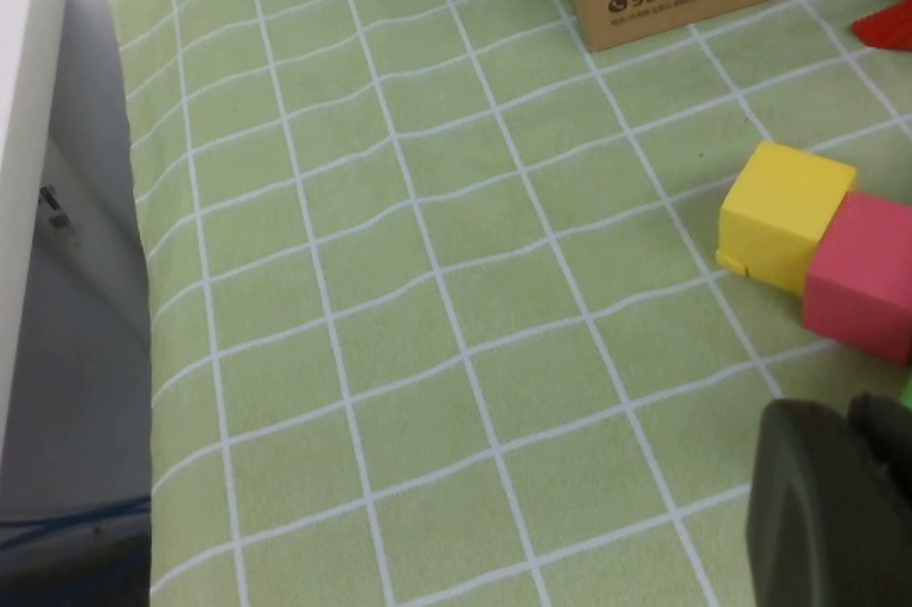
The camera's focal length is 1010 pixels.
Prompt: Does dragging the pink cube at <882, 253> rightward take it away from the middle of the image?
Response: yes

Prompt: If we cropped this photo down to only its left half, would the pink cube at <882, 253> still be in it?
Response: no

